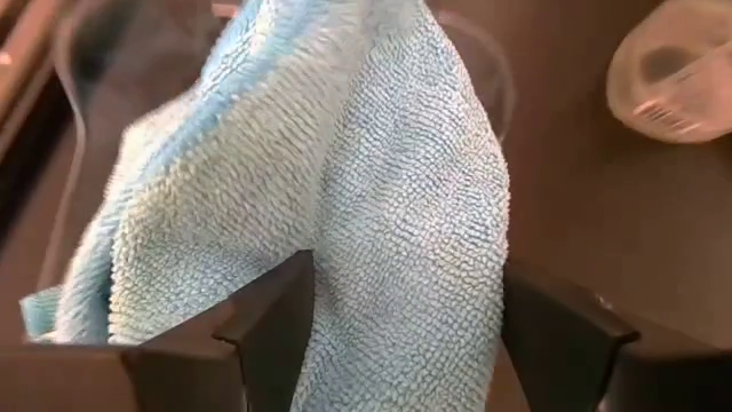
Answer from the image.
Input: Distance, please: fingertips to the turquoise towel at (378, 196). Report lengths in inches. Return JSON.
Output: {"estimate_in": 1}
